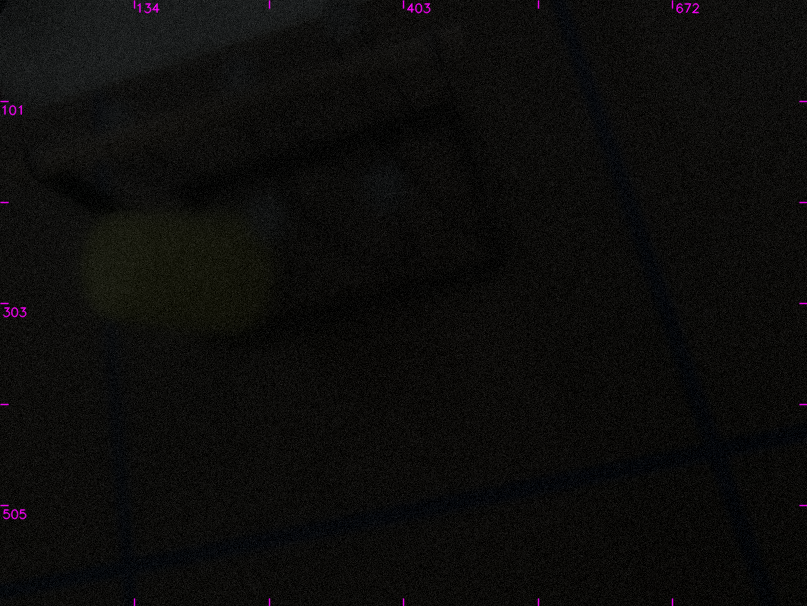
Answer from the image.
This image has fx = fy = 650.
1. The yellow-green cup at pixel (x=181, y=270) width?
6.4 cm.
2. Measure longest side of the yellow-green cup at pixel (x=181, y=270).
10.1 cm.
